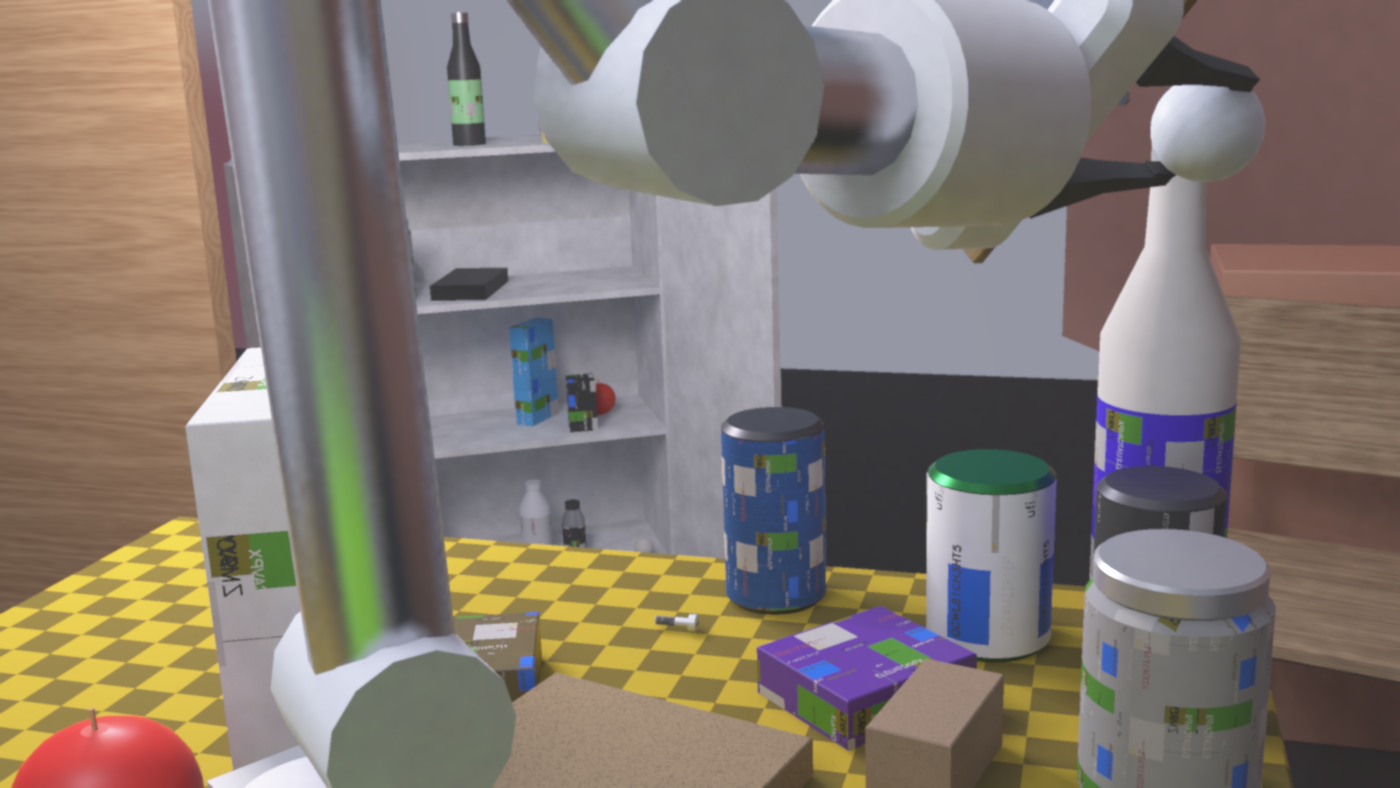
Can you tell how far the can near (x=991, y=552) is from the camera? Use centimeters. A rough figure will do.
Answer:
78
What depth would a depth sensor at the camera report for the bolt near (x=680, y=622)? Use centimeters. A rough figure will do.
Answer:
85
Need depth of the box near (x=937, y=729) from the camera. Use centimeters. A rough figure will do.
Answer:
65
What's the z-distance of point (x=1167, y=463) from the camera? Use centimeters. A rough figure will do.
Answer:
76
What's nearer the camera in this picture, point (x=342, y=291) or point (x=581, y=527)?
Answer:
point (x=342, y=291)
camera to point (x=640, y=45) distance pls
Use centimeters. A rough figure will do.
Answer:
31
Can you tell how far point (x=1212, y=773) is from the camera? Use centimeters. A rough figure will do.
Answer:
61
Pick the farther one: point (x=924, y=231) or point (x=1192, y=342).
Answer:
point (x=1192, y=342)
